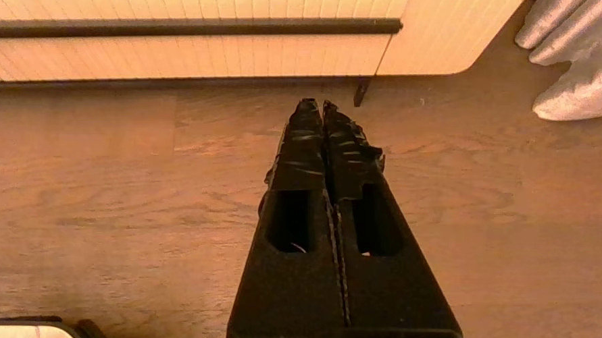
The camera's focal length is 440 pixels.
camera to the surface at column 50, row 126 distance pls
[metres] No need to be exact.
0.78 metres
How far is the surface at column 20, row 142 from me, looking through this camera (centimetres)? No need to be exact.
76 centimetres
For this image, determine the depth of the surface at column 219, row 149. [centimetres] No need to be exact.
78 centimetres
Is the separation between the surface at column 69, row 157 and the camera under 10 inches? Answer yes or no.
no
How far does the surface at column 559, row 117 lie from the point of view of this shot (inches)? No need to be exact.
32 inches
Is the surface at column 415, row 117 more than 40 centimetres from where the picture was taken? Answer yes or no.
yes
